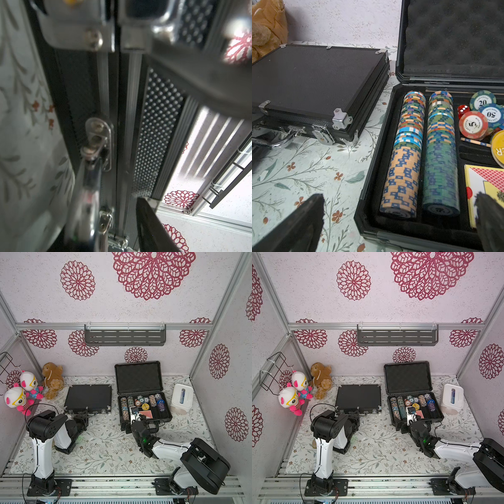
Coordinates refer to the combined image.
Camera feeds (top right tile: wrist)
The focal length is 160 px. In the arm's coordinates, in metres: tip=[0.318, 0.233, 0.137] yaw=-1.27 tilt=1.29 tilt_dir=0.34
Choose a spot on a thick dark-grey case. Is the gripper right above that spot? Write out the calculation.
Thick dark-grey case: pixel (371, 190)
Where the gripper would land: (411, 236)
Error right in the image ~ -0.043 m
Error up in the image ~ 0.041 m
Image right, in the arm's axes = (cos(yaw), sin(yaw)) = (cos(-1.27), sin(-1.27)) = (0.296, -0.955)
Image up, in the arm's axes = (-sin(yaw), cos(yaw)) = (0.955, 0.296)
Move = error right * image right + error up * image up = -0.043 * (0.296, -0.955) + 0.041 * (0.955, 0.296) = (0.026, 0.053) m
Goal = tip + move = (0.318, 0.233) + (0.026, 0.053) = (0.344, 0.286) m
Distance to move = sqrt(0.026**2 + 0.053**2) = 0.059 m
Lined up (within 0.02 m)? 0.059 >= 0.02, so no
